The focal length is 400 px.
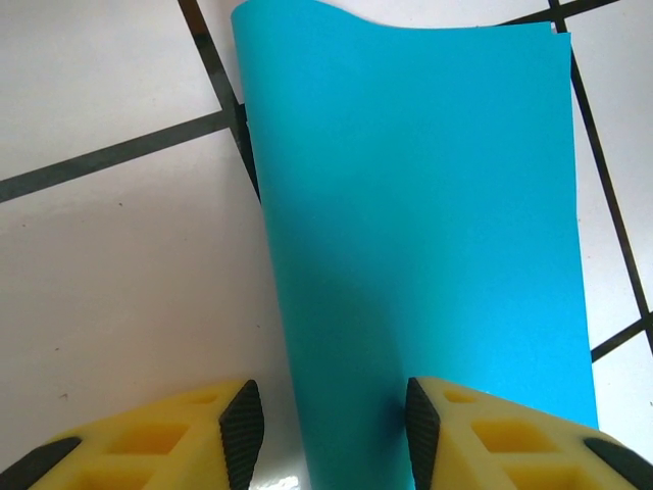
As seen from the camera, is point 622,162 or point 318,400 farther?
point 622,162

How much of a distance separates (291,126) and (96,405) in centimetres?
7.3

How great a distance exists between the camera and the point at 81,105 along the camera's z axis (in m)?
0.082

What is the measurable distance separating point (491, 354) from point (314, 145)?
0.073m

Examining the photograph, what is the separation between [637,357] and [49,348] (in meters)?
0.164

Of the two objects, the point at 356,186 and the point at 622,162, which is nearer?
the point at 356,186

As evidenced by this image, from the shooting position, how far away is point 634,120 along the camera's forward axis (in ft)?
0.415

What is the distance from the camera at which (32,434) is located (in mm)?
81

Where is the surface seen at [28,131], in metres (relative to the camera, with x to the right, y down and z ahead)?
(-0.059, -0.023, 0.080)

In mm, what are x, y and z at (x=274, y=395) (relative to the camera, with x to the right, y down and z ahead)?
(-12, 35, 95)

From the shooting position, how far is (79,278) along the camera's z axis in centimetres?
8.3

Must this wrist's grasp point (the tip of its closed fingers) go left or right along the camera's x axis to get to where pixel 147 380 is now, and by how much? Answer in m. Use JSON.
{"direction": "left", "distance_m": 0.040}

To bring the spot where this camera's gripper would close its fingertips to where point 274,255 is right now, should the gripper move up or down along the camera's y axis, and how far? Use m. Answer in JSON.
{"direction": "up", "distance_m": 0.032}

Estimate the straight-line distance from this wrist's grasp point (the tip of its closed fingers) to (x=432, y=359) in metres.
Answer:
0.028

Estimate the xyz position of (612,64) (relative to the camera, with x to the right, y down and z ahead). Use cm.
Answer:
(8.9, -5.6, 12.3)

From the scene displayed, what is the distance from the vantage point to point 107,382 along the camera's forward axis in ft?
0.278

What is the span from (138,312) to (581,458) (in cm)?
8.4

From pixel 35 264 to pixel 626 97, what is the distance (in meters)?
0.167

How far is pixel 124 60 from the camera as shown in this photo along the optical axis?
84 millimetres

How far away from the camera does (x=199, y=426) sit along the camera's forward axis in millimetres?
67

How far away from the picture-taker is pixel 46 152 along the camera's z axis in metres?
0.081

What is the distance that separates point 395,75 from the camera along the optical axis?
0.322 ft

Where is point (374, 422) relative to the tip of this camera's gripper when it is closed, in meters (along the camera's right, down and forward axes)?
(0.011, 0.008, 0.003)
